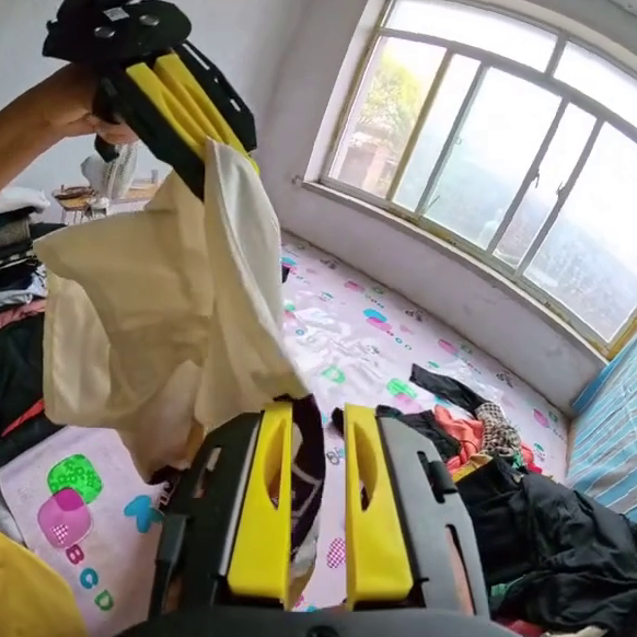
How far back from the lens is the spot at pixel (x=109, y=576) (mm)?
350
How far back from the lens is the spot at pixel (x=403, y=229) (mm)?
1911
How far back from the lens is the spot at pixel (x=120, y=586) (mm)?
344
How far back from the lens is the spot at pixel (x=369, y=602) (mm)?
44
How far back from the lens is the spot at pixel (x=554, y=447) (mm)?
1165
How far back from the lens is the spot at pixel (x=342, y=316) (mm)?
1548
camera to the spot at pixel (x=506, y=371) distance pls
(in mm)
1649
